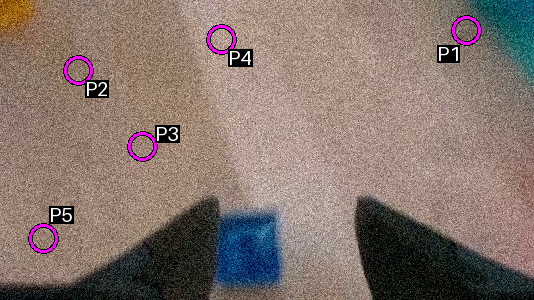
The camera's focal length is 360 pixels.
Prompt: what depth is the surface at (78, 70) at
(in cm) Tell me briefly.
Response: Measured from the camera, the surface at (78, 70) is 23.2 cm away.

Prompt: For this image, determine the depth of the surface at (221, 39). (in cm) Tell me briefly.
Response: Relative to the camera, the surface at (221, 39) sits at a depth of 23.7 cm.

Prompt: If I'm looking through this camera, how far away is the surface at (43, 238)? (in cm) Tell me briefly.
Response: The distance between the lens and the surface at (43, 238) is 19.7 cm.

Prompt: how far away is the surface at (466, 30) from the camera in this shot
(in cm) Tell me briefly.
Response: The surface at (466, 30) lies at roughly 23.4 cm from the camera.

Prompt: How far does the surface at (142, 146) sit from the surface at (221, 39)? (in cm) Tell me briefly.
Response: The 3D distance between the surface at (221, 39) and the surface at (142, 146) comes to 8.6 cm.

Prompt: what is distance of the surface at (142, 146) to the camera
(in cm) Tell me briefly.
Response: The surface at (142, 146) sits 21.4 cm from the camera.

